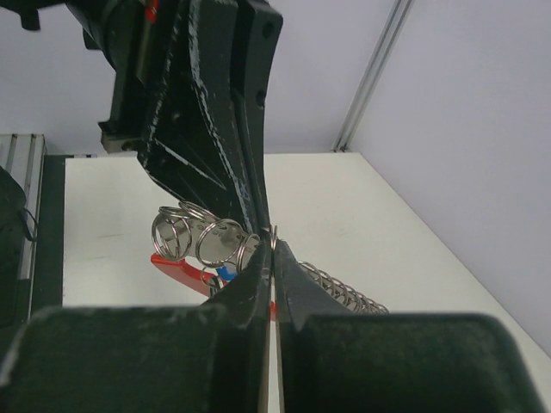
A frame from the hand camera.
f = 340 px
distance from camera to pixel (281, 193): 70 centimetres
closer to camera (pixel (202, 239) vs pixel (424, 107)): Pixel (202, 239)
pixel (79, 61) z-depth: 58 centimetres
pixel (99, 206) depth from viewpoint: 55 centimetres
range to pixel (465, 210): 66 centimetres
